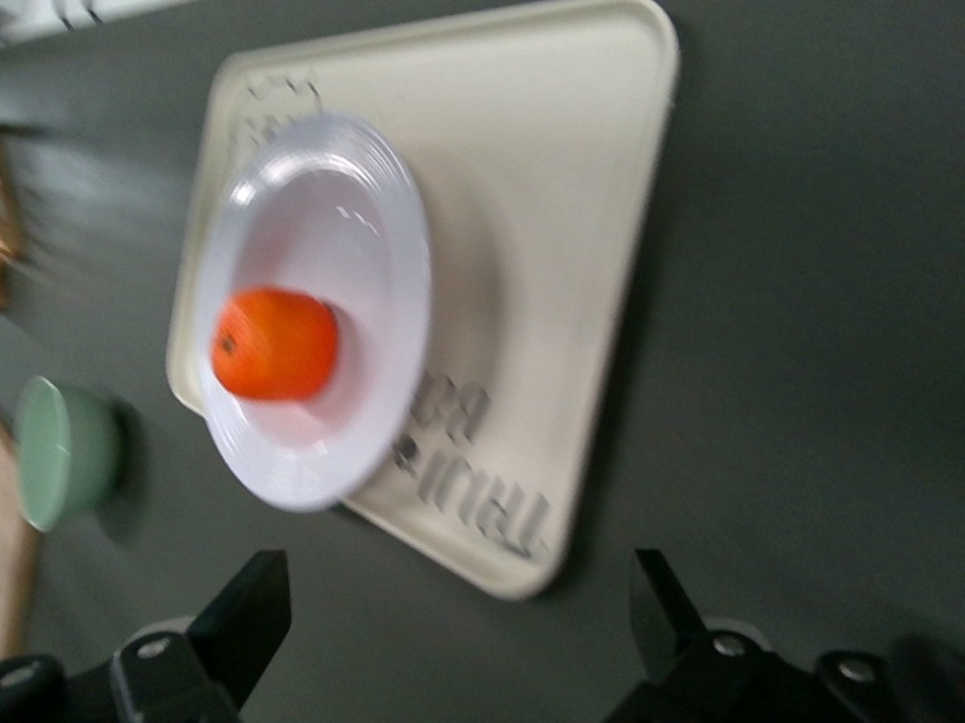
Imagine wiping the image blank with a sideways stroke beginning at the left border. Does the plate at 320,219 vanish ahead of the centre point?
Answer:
Yes.
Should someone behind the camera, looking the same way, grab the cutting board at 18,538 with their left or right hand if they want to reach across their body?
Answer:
Right.
